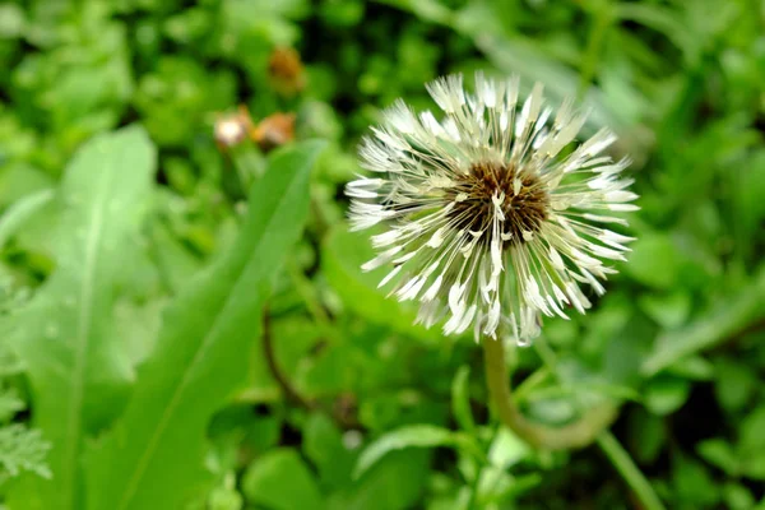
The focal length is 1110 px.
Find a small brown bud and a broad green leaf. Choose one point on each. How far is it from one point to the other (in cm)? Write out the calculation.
Small brown bud: at (286, 72), depth ≈ 24.7 cm
Broad green leaf: at (404, 443), depth ≈ 17.0 cm
Offset across the image ≈ 7.4 cm
Depth offset = 24.7 - 17.0 = 7.7 cm
Total distance = √(offset across the image² + depth offset²) = √(7.4² + 7.7²) = 10.7 cm
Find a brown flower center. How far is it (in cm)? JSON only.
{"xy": [513, 204], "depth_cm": 14.6}
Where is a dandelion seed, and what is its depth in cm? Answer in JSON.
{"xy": [490, 208], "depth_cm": 14.5}
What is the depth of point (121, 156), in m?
0.21
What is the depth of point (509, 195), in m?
0.14
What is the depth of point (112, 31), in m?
0.26
